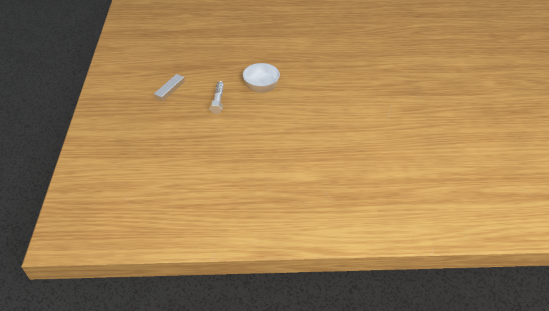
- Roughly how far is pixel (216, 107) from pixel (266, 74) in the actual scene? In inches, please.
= 4.1
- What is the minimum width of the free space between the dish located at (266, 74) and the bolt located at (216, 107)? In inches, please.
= 1.1
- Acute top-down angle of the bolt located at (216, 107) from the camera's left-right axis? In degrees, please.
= 87
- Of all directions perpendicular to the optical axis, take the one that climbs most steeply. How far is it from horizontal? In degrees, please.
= 43
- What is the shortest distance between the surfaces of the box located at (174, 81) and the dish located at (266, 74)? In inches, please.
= 3.3
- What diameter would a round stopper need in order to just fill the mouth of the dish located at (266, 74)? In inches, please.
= 1.9
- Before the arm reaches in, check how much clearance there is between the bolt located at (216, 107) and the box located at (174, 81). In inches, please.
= 1.9
